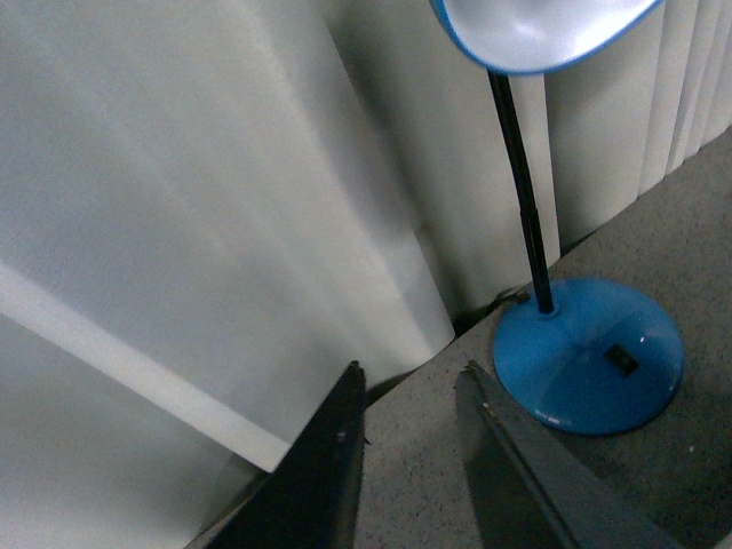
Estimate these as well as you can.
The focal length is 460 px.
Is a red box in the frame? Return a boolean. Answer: False
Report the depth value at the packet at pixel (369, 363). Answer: No packet in view.
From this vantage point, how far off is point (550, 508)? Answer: Around 6.3 cm.
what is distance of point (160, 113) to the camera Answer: Around 21.8 cm.
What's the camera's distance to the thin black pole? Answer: Around 26.3 cm.
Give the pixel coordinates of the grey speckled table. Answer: (424, 456)
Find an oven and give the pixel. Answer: No oven in view.
